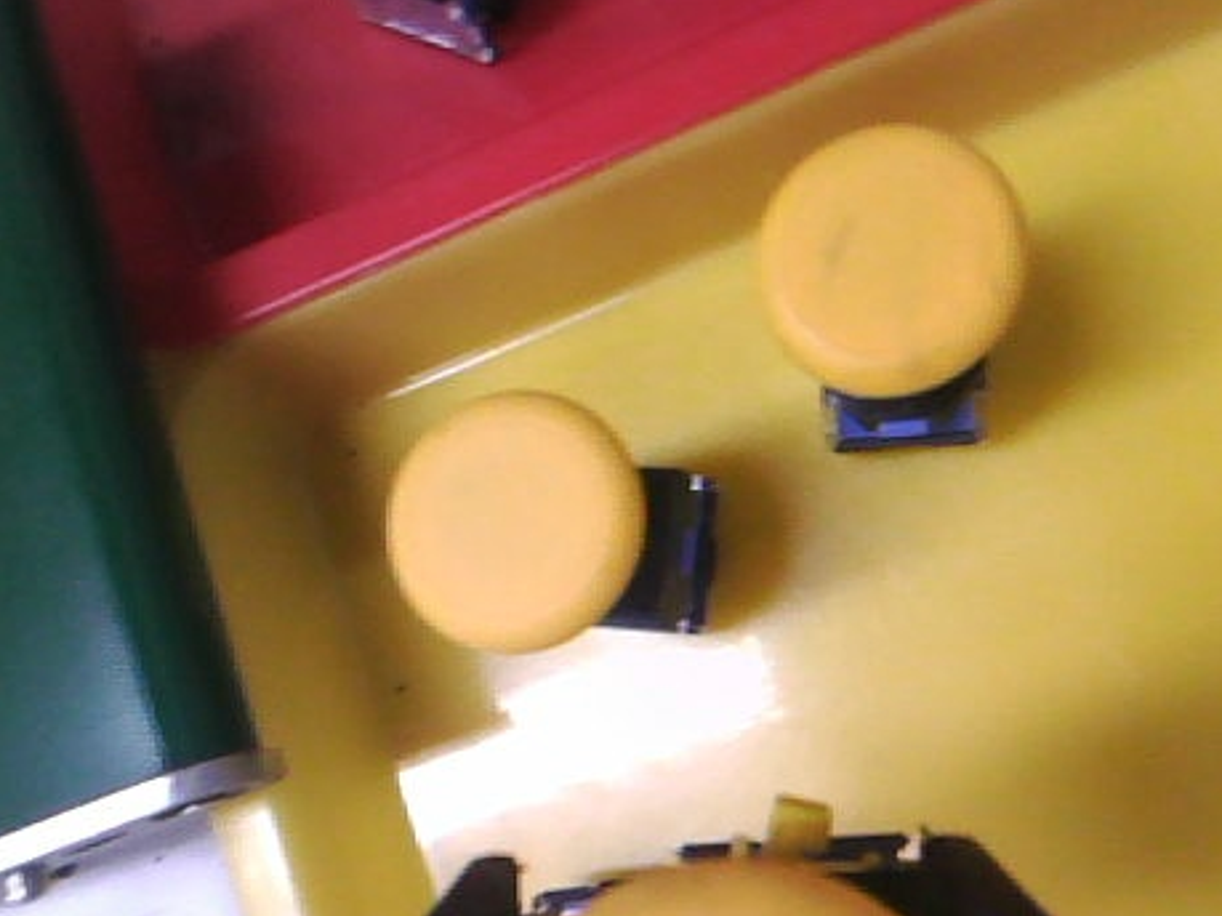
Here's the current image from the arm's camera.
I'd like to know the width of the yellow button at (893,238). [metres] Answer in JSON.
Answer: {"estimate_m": 0.037}
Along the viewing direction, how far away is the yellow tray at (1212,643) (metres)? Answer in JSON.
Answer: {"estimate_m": 0.242}
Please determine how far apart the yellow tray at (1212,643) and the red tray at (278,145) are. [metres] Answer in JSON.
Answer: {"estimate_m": 0.216}
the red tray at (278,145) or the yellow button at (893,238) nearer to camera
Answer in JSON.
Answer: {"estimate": "yellow button"}
